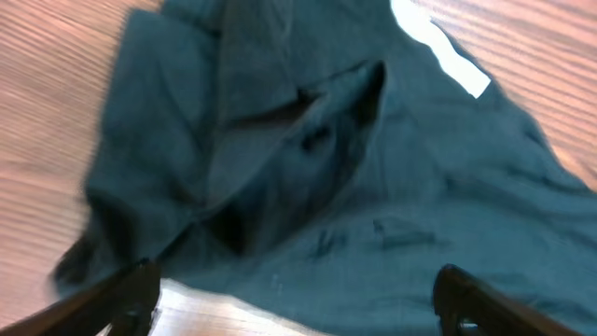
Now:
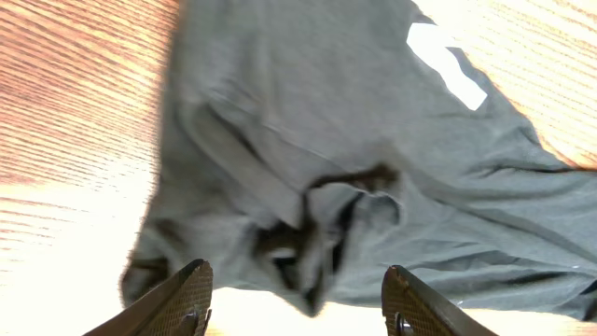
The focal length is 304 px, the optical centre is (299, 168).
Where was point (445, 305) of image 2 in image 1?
on the gripper
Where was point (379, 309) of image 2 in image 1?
out of view
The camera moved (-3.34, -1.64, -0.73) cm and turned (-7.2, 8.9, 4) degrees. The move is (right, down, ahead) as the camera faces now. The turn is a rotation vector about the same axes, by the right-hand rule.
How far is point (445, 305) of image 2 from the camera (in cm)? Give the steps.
Same point in image 1: it moves with the camera, so can't triangulate
Estimated depth ≈ 6.6 cm
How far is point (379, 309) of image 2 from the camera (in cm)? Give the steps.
Same point in image 1: out of view, so can't triangulate
Estimated depth ≈ 31.8 cm
